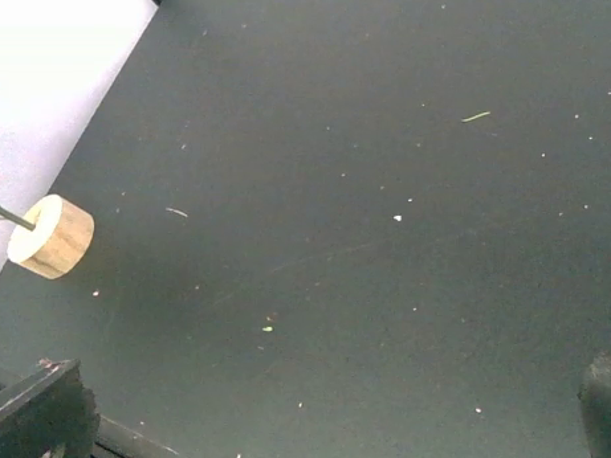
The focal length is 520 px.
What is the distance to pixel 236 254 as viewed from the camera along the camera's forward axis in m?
0.501

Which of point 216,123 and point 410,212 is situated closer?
point 410,212

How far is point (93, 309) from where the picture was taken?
585 mm

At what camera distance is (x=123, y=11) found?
0.938 m

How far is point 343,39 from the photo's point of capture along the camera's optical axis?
22.63 inches

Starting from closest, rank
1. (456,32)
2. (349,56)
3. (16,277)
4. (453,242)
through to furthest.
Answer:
(453,242)
(456,32)
(349,56)
(16,277)

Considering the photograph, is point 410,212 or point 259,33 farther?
point 259,33

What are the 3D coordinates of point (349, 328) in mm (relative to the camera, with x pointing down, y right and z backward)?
(75, 33, -396)

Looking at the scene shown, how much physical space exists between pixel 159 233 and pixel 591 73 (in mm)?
449

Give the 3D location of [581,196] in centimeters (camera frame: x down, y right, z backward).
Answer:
(-2.2, 18.8, -34.4)

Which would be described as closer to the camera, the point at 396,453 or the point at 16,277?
the point at 396,453

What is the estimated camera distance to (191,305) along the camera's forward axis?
0.502 meters

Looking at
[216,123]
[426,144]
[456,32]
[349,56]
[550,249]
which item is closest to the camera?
[550,249]

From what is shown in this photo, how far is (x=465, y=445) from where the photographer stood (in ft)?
1.032

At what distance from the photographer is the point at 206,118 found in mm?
650

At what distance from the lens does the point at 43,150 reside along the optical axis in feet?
2.758

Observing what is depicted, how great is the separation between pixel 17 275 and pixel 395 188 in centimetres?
55.4

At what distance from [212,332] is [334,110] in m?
0.247

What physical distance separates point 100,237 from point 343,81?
13.99 inches

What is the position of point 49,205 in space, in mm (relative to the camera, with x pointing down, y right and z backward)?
(-29, -315, -646)

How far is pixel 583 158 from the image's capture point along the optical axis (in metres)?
0.356

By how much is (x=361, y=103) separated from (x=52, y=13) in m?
0.615

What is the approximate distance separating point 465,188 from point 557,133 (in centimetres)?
7.8
